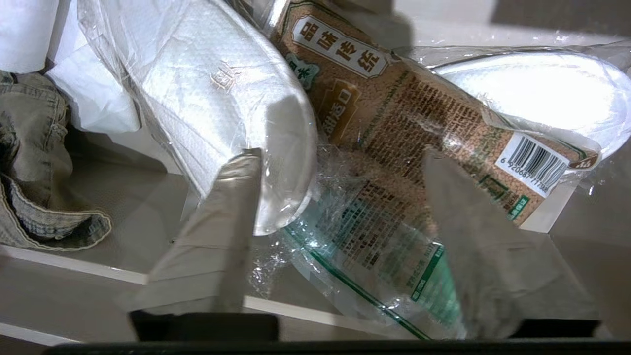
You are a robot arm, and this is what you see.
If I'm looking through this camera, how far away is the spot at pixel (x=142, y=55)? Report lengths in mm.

233 millimeters.

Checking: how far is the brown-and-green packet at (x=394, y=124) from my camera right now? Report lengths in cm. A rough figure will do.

23 centimeters.

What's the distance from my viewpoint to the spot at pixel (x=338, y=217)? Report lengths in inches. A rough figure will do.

10 inches.

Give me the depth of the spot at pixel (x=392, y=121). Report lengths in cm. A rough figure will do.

23 centimeters.

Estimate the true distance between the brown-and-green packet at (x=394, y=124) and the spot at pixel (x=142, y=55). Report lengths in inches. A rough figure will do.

8 inches.

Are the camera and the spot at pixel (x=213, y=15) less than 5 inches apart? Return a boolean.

False

